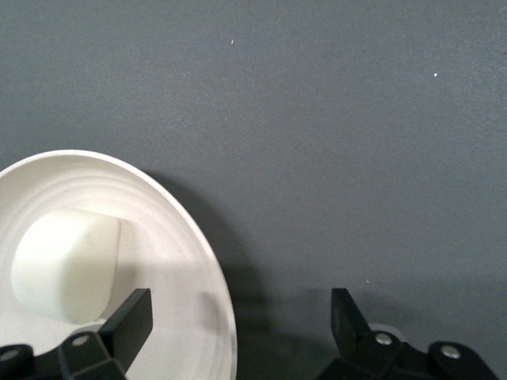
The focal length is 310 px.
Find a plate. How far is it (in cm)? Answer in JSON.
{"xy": [186, 218], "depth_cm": 15.3}
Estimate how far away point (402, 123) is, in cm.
15.5
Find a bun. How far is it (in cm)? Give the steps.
Position in the image: (67, 265)
Edge pixels: (53, 317), (74, 211)
Size in pixels = √((74 - 53)² + (317 - 211)²) = 108 px
True size ≈ 5.5 cm
Distance from the camera = focal length × true size / size in pixels = 310 × 5.5 / 108 = 15.8 cm
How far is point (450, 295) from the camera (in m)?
0.15
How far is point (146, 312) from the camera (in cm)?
14.8
